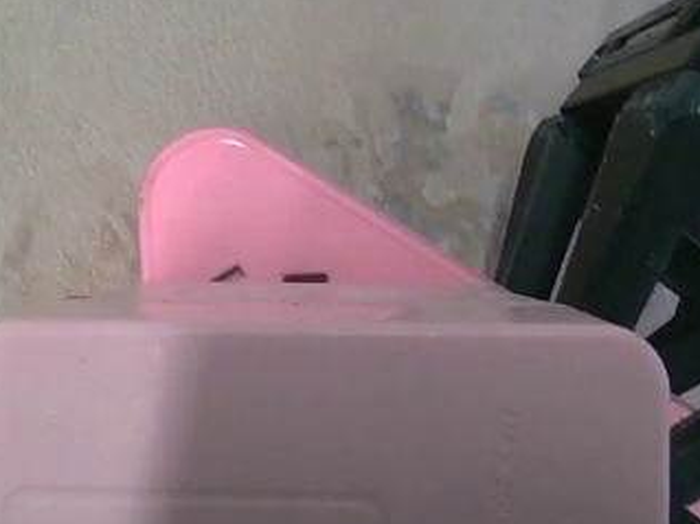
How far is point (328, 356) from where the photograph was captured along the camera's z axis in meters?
0.069

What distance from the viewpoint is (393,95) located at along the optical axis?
0.218 m

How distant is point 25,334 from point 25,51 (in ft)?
0.390

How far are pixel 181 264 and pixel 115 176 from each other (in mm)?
43

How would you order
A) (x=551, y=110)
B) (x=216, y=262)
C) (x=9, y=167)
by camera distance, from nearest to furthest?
(x=216, y=262)
(x=9, y=167)
(x=551, y=110)

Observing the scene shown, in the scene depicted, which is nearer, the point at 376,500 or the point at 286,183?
the point at 376,500

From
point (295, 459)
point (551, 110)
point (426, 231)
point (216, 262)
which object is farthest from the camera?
point (551, 110)

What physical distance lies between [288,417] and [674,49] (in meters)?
0.098

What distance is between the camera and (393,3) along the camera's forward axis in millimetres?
220

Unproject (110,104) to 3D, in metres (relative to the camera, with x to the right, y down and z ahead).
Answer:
(-0.051, -0.033, 0.178)

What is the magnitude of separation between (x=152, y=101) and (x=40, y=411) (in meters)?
0.126

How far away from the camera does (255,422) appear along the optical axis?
68 mm

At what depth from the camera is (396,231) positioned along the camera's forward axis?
0.152 m

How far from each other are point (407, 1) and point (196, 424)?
0.176 meters

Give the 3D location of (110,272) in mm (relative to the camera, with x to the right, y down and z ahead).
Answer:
(-50, 2, 176)

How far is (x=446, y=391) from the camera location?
0.228 ft

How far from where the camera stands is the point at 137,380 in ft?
0.224

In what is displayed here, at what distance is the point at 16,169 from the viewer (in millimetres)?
167

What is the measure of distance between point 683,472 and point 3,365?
0.113 m

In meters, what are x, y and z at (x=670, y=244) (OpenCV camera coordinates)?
(0.047, -0.003, 0.130)

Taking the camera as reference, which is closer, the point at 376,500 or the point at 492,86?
the point at 376,500

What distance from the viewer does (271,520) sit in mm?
68

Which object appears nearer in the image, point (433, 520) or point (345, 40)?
point (433, 520)
